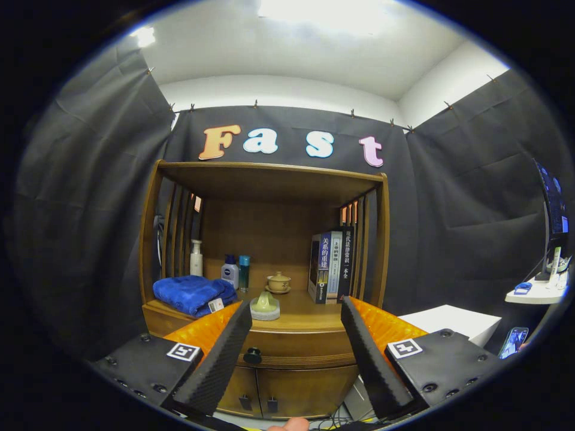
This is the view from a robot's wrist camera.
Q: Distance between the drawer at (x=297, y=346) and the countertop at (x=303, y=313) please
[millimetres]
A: 127 millimetres
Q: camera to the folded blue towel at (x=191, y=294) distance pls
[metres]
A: 0.374 metres
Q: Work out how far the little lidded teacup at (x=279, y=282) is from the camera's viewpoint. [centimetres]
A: 63.8 centimetres
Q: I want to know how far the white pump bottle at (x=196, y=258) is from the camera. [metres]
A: 0.631 metres
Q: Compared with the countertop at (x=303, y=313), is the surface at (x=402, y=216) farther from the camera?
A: Yes
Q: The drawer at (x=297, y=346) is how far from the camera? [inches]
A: 13.2 inches
